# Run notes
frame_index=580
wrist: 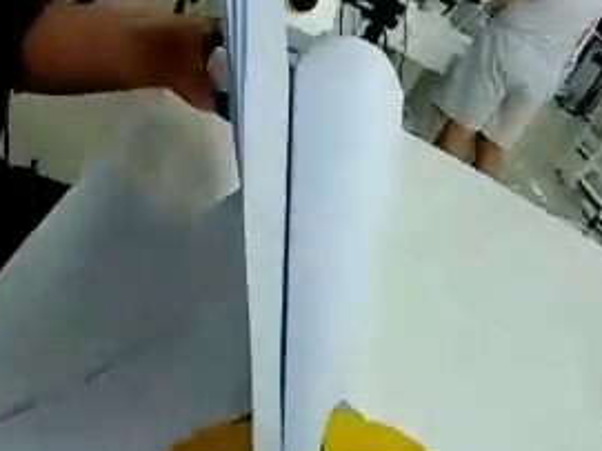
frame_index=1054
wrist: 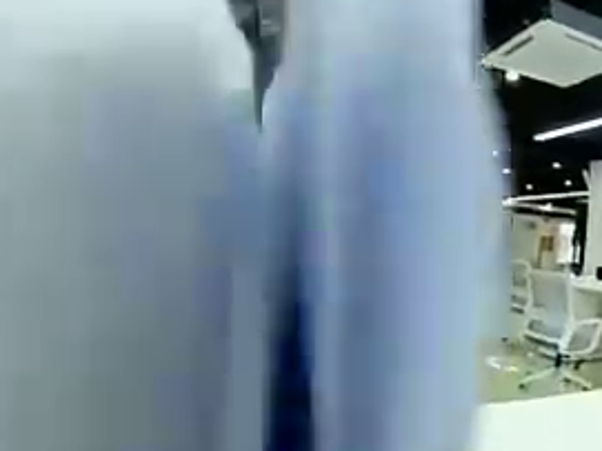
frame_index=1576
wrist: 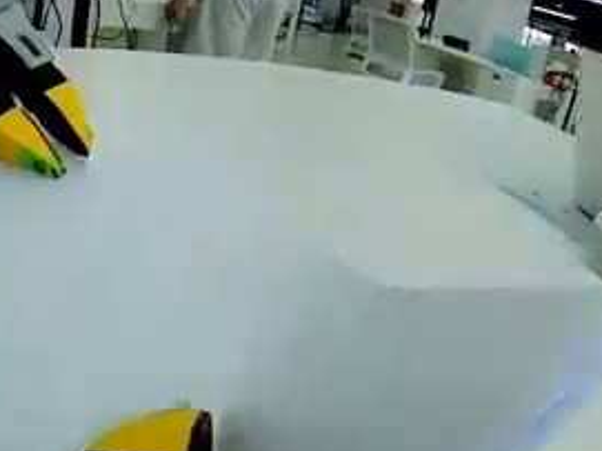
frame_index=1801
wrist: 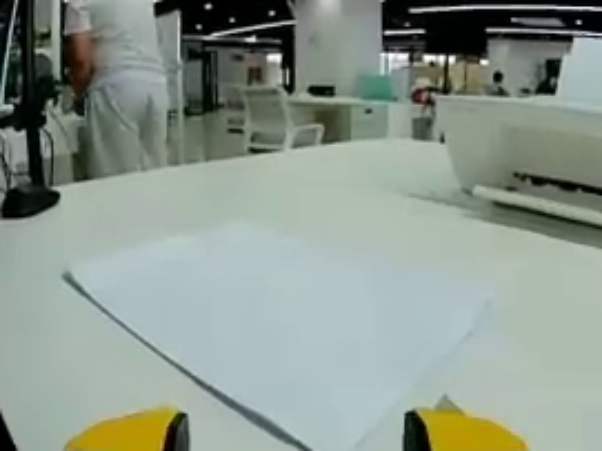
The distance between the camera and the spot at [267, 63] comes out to 222 inches.
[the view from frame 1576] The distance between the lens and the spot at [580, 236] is 13 inches.
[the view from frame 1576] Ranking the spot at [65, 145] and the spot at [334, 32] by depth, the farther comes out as the spot at [334, 32].
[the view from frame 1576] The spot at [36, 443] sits 4 inches from the camera.
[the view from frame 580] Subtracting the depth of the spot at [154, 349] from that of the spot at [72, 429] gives -2 inches.
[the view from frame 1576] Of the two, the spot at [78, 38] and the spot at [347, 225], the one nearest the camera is the spot at [347, 225].
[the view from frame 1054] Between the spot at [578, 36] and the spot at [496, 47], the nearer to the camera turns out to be the spot at [578, 36].
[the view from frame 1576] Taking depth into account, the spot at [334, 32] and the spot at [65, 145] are 207 inches apart.
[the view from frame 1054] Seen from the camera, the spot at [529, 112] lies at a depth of 175 inches.
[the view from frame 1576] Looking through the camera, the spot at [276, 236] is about 9 inches away.
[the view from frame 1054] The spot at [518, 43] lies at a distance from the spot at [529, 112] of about 68 inches.
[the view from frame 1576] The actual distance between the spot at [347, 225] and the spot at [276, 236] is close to 2 inches.
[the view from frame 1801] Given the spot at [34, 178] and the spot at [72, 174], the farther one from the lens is the spot at [72, 174].
